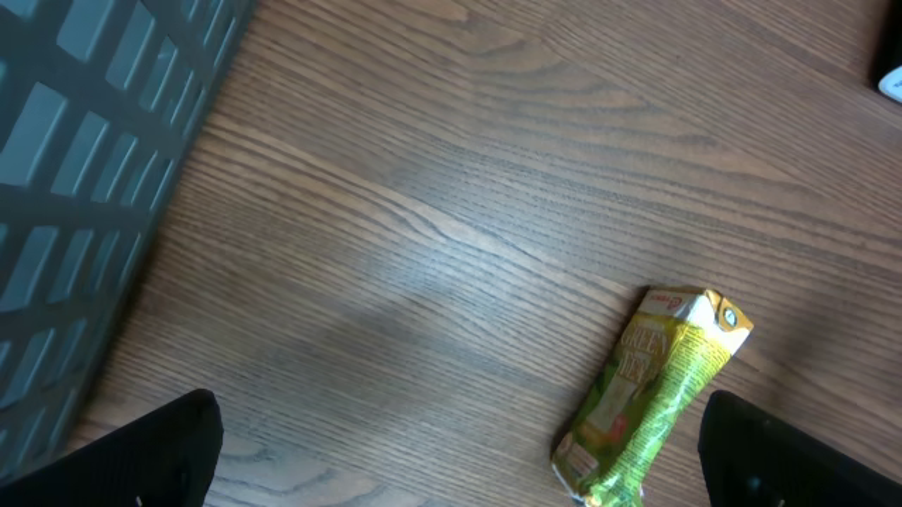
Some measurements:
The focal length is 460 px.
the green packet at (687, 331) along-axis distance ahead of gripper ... 130 millimeters
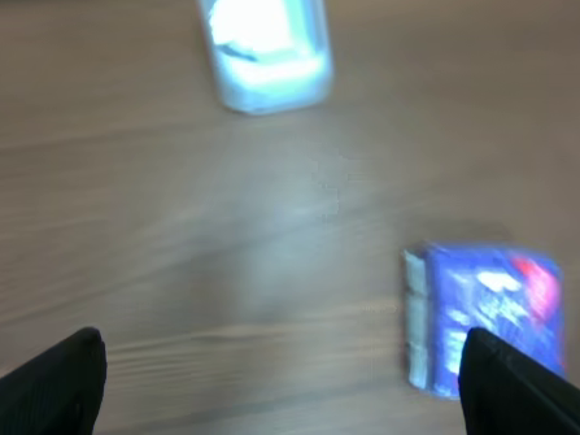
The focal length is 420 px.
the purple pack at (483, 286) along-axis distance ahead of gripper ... 233 millimeters
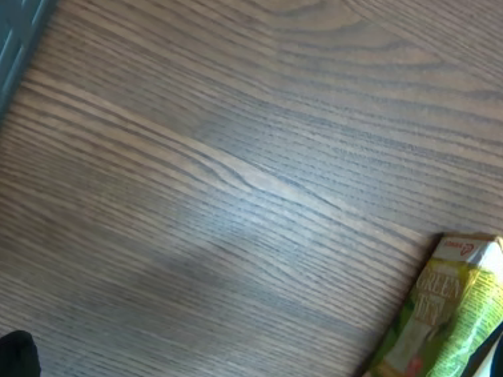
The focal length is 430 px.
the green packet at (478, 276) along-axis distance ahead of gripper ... 130 millimeters
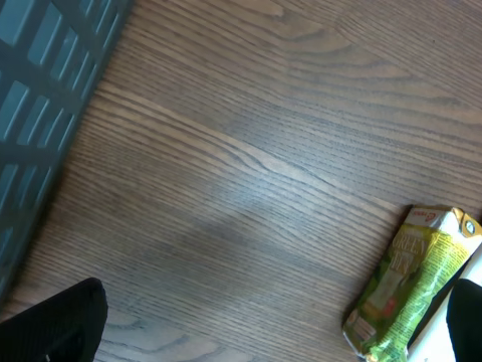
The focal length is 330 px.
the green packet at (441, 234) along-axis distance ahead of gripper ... 131 millimeters
